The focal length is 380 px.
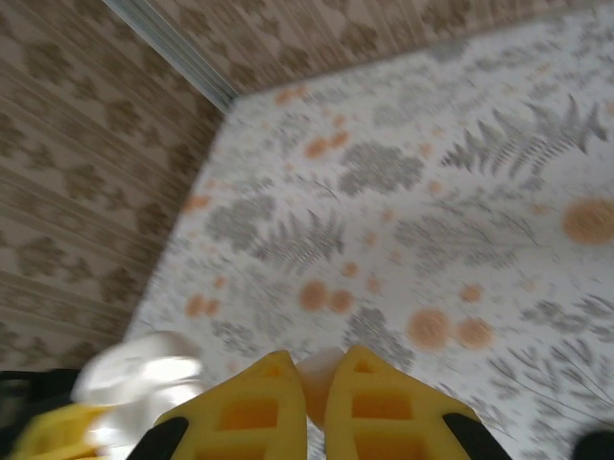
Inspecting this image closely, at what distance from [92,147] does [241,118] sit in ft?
0.91

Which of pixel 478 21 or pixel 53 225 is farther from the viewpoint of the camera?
pixel 53 225

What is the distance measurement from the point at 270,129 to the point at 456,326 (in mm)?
473

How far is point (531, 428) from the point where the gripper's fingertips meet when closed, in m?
0.28

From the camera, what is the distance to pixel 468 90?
46.5 cm

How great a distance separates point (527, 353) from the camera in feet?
1.01

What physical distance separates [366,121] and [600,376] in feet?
1.31

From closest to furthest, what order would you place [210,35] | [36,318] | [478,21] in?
[478,21] < [36,318] < [210,35]

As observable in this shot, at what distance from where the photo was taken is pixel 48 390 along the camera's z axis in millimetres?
194

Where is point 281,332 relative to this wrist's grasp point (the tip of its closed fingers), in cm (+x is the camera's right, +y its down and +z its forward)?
(-3.6, 9.0, 36.7)

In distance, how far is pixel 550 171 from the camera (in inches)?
14.35

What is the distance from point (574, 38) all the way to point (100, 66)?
0.71m

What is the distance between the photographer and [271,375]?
0.259ft

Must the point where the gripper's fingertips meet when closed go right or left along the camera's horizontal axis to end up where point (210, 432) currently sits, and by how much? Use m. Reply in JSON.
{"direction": "left", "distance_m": 0.017}

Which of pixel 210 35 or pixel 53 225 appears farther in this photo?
pixel 210 35

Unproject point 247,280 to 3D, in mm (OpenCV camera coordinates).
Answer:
(-88, 72, 534)

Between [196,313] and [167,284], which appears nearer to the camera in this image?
[196,313]

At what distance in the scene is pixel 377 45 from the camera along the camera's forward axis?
612 millimetres

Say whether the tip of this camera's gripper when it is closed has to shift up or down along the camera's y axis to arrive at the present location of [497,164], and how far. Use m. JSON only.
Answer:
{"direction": "up", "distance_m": 0.106}

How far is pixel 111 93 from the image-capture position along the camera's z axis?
67.5 cm

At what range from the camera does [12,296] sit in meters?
0.58

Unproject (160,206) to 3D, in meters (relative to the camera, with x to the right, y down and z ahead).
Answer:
(-0.303, -0.047, 0.760)

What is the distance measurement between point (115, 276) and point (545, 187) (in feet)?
2.27

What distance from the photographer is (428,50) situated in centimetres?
53.9

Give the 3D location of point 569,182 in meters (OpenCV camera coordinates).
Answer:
(0.245, -0.045, 0.350)

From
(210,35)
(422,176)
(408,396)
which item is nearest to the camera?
(408,396)

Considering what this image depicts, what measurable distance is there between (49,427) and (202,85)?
77.8cm
